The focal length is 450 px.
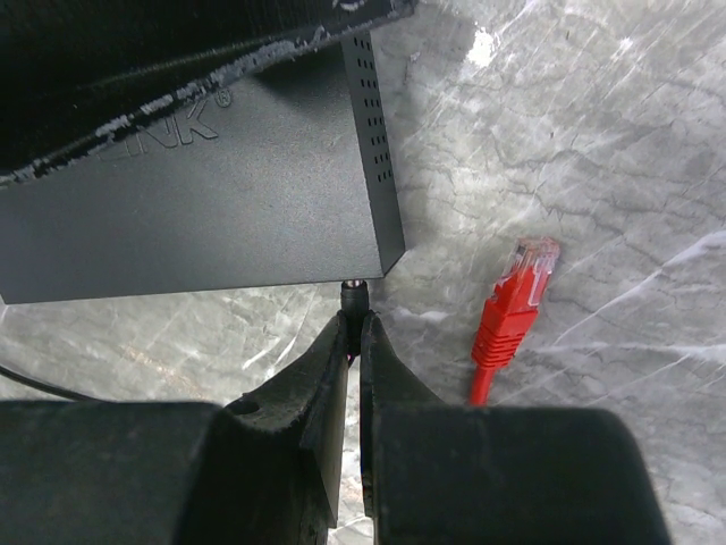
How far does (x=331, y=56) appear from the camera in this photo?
10.4cm

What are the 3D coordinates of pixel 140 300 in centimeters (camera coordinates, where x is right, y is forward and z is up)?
(-9.7, 18.6, -1.3)

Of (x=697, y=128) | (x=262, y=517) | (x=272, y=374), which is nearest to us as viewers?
(x=262, y=517)

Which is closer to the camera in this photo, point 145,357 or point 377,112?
point 377,112

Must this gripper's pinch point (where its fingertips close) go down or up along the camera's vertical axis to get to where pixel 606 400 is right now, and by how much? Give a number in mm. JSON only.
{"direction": "down", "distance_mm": 22}

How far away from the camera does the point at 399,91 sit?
0.416 feet

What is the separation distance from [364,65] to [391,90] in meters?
0.013

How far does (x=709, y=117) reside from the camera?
0.351 feet

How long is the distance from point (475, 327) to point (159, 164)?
108 mm

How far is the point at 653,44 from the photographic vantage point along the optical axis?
10.6cm

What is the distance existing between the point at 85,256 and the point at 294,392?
110mm

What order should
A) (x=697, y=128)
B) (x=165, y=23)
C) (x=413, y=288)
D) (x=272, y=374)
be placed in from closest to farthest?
1. (x=165, y=23)
2. (x=697, y=128)
3. (x=413, y=288)
4. (x=272, y=374)

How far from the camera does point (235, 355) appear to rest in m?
0.180

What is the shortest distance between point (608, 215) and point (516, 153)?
0.098 feet

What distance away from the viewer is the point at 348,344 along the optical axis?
125 mm

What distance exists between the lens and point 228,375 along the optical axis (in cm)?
18.5

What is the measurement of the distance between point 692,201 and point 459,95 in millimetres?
66

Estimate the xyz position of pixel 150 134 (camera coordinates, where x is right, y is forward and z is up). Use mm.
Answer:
(-62, 125, 38)

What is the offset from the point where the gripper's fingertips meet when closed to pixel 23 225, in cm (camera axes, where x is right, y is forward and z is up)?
(-11.6, 0.5, 3.4)

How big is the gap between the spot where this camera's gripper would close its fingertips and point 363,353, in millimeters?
41

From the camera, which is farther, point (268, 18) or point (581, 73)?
point (581, 73)

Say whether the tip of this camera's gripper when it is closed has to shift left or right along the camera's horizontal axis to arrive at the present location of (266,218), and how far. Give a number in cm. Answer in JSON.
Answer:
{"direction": "left", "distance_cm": 2.4}

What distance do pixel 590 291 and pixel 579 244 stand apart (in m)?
0.015

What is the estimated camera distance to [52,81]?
0.070 meters

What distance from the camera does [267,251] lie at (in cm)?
12.8

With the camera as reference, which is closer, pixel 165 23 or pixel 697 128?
pixel 165 23

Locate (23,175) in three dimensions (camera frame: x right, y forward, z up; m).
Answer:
(-0.053, 0.068, 0.015)
